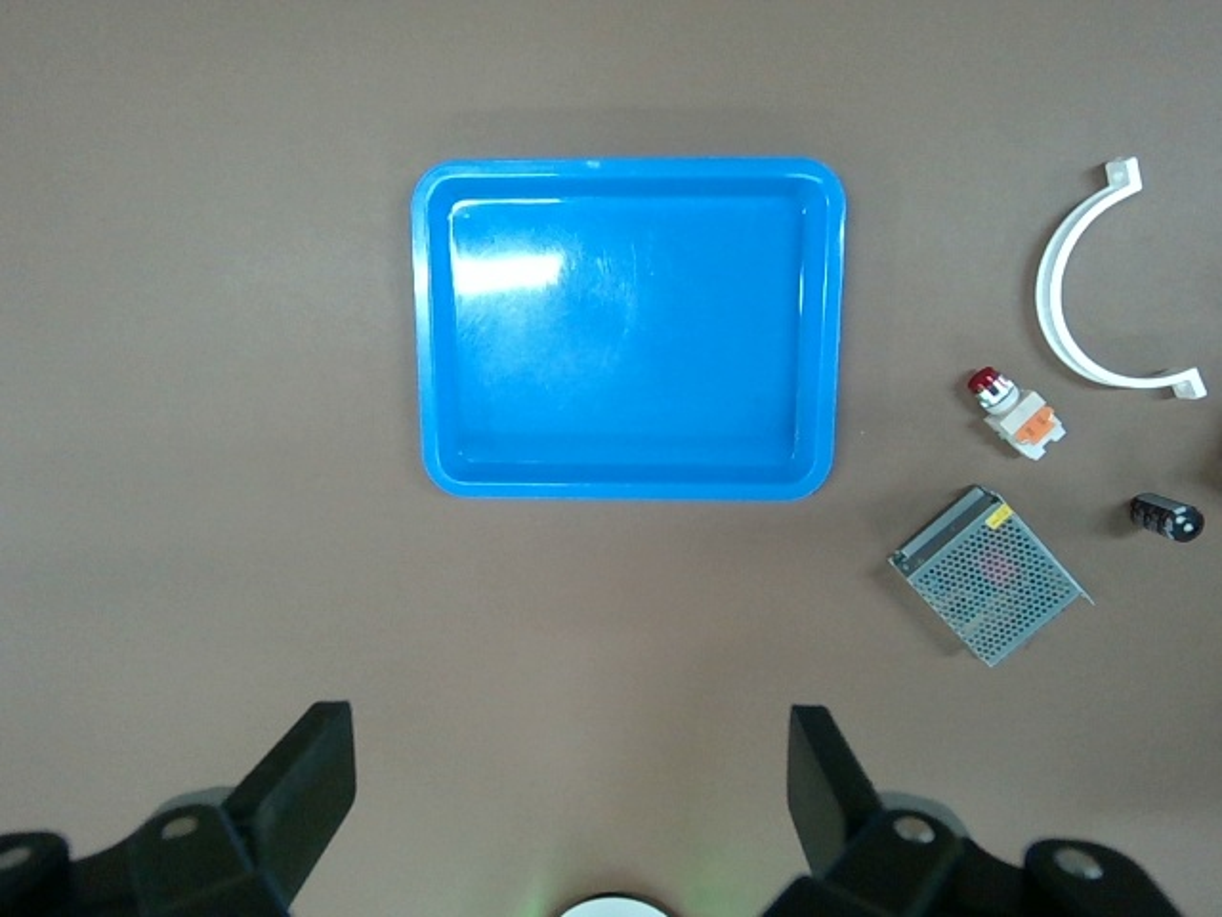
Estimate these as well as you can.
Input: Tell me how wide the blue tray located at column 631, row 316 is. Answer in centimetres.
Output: roughly 33.7 cm
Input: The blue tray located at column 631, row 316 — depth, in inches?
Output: roughly 24.0 in
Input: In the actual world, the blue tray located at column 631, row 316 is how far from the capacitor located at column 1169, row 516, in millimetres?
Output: roughly 459 mm
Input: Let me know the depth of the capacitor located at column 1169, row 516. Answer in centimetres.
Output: roughly 58.3 cm
